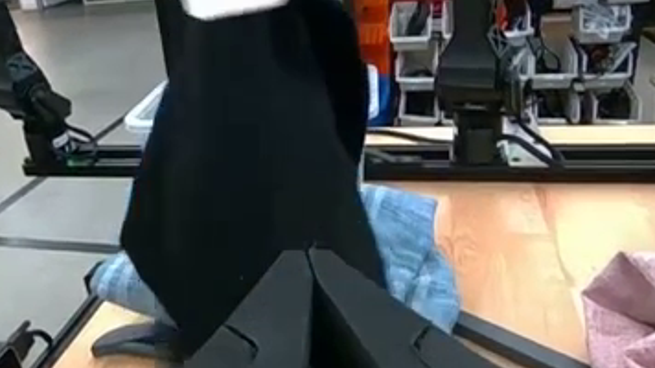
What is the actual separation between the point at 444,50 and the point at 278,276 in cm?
65.1

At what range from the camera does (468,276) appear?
582 mm

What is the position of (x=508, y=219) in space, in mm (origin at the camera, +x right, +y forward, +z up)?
(192, 675, -39)

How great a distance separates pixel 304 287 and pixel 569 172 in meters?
0.712

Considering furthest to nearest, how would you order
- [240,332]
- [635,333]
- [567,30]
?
[567,30], [635,333], [240,332]

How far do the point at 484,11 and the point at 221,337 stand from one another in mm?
658

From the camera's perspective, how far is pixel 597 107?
2.355m

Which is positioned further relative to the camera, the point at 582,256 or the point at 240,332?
the point at 582,256

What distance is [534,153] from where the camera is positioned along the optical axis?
2.501 feet

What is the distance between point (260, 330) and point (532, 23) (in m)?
2.470

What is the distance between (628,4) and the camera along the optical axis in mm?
2166

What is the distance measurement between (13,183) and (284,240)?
2990mm

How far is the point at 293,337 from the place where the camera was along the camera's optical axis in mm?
71

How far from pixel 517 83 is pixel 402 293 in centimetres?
36.0

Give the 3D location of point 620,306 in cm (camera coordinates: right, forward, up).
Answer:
(21.0, 46.5, -8.9)

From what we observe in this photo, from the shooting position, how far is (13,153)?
3223 millimetres

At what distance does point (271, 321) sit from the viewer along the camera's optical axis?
0.075 m

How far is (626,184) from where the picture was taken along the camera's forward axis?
2.394 feet

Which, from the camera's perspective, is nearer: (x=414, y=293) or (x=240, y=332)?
(x=240, y=332)

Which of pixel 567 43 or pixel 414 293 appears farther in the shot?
pixel 567 43

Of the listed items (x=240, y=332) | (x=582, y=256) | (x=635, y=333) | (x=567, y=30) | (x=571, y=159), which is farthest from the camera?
(x=567, y=30)

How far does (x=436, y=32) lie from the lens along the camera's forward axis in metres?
2.337

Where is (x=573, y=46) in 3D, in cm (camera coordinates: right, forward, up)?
(87.9, 228.3, 50.0)
